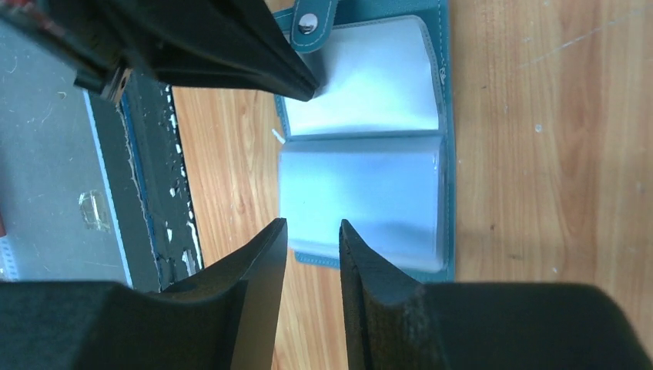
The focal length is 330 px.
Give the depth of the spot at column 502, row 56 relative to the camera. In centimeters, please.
15.2 centimeters
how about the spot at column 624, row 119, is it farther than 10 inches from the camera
no
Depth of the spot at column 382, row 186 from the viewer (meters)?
0.174 meters
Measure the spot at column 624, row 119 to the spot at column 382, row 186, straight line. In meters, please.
0.105 meters
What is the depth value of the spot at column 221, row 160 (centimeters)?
25.7 centimeters
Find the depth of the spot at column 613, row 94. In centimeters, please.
13.6 centimeters
